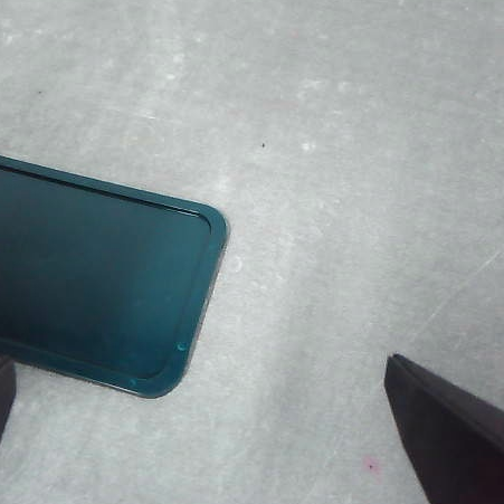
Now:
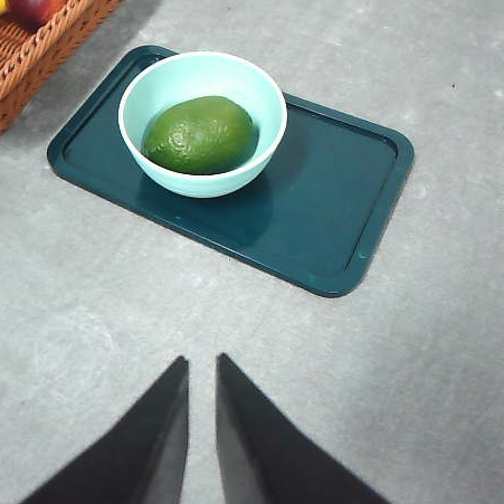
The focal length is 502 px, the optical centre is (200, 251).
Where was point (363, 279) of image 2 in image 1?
[187, 370]
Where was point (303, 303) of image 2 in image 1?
[129, 409]
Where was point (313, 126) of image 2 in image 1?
[128, 212]
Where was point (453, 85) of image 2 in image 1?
[263, 144]
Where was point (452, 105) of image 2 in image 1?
[262, 166]
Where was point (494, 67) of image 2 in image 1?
[300, 119]
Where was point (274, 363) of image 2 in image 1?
[101, 485]
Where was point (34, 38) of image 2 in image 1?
out of view
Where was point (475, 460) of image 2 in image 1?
out of view
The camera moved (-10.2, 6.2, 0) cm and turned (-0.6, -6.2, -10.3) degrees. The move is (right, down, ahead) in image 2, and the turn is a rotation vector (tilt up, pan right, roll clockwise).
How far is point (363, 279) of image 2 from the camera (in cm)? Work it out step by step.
In image 1: (187, 370)
Lens distortion: small
With the camera's turn undone = (187, 370) rotated by (0.6, 6.2, 10.3) degrees = (220, 365)
Parallax in x = 220 - 363 = -143 px
Pixels from centre = 220 - 200 = 20 px
Depth = (focal length × move right - pixels from centre × move ahead) / parallax = (502 × (-10.2) - 20 × 0) / (-143) = (-5120.4 - 0) / (-143) = -5120.4 / (-143) = 35.8 cm
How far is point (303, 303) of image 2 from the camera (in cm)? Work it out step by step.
In image 1: (129, 409)
Lens distortion: small
With the camera's turn undone = (129, 409) rotated by (0.6, 6.2, 10.3) degrees = (158, 391)
Parallax in x = 158 - 303 = -145 px
Pixels from centre = 158 - 200 = -42 px
Depth = (focal length × move right - pixels from centre × move ahead) / parallax = (502 × (-10.2) - (-42) × 0) / (-145) = (-5120.4 - 0) / (-145) = -5120.4 / (-145) = 35.3 cm
